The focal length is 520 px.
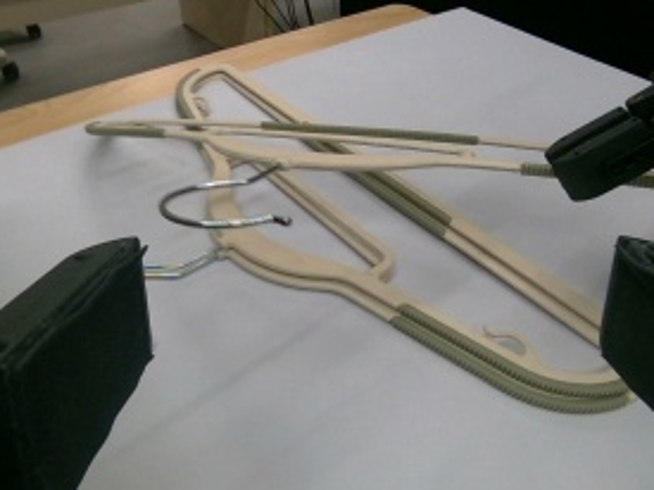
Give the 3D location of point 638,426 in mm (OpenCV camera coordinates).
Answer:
(147, 86, 245)

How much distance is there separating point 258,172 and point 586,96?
32.5 cm

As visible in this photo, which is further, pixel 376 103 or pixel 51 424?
pixel 376 103

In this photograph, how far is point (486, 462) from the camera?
0.755ft

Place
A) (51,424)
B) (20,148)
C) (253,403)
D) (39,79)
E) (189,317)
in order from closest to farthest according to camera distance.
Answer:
(51,424) < (253,403) < (189,317) < (20,148) < (39,79)

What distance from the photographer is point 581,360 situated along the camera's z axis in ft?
0.89

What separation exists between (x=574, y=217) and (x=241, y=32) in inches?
65.28

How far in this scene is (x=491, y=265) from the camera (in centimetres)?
31.3

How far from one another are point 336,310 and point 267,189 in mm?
115

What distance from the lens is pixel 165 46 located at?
189.8cm

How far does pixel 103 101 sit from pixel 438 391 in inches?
15.51

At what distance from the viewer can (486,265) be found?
1.029ft

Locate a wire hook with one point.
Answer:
(217, 200)

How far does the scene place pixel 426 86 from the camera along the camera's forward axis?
0.48 metres

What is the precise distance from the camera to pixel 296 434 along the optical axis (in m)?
0.23

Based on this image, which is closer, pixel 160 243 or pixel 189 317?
pixel 189 317

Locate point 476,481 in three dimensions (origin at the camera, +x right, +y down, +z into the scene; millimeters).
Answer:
(64, 101, 224)

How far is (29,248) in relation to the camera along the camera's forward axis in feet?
1.01
